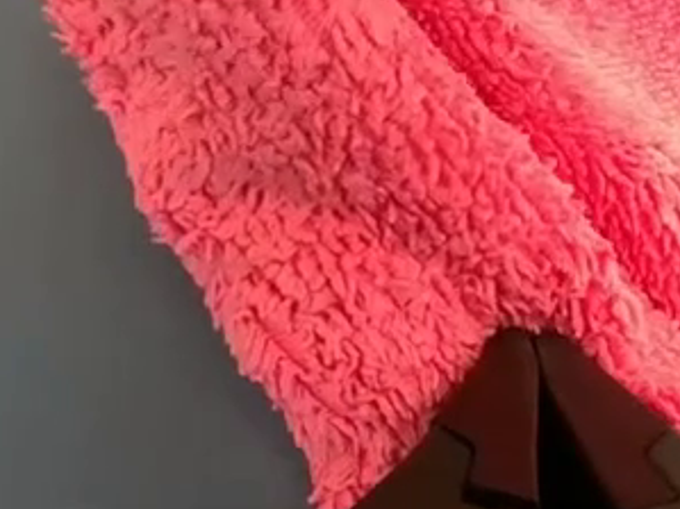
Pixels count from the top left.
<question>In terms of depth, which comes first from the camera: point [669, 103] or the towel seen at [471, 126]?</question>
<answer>towel seen at [471, 126]</answer>
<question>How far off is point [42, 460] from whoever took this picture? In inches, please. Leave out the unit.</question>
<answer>4.8</answer>
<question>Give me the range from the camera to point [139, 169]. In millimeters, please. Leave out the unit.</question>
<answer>119</answer>
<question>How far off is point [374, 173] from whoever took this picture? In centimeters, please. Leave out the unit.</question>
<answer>11.2</answer>
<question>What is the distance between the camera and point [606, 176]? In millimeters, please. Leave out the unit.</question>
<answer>125</answer>
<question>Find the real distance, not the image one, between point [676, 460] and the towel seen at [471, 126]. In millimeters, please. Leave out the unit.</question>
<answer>63</answer>
